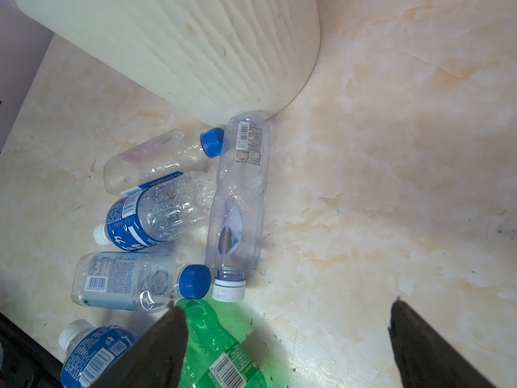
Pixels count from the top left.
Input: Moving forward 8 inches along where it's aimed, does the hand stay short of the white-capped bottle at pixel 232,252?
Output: nope
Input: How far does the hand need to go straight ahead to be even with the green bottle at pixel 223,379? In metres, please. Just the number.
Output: 0.051
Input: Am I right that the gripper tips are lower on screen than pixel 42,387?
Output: nope
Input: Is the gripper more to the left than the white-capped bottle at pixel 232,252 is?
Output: nope
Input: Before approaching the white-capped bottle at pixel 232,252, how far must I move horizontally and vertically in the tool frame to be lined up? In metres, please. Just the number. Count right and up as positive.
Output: (-0.049, -0.078)
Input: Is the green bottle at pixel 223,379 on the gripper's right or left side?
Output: left
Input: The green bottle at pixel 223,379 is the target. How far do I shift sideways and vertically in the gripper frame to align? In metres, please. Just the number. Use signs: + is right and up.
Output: (-0.052, -0.148)
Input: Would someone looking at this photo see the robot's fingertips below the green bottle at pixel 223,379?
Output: nope
